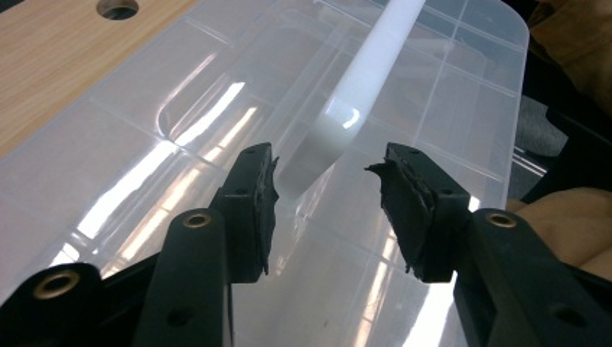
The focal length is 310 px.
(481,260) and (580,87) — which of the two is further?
(580,87)

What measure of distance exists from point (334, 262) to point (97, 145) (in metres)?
0.258

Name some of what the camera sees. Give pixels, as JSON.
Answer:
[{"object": "white handle", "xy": [361, 80]}]

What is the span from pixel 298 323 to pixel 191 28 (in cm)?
37.4

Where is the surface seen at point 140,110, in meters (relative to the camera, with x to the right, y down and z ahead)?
(-0.177, -0.068, 0.335)

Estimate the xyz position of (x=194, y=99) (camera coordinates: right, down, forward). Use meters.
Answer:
(-0.127, -0.084, 0.353)

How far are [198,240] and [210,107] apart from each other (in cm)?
31.0

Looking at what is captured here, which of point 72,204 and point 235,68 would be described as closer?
point 72,204

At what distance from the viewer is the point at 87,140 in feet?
1.011

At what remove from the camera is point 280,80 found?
15.23 inches

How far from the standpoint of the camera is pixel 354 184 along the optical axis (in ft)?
1.098

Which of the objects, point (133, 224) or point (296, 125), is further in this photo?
point (296, 125)

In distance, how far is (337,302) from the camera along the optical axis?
0.913ft

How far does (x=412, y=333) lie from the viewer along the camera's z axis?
277mm

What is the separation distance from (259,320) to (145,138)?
211 millimetres

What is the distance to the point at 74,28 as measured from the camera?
37.2cm

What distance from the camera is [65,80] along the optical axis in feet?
1.102

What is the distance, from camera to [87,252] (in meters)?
0.262
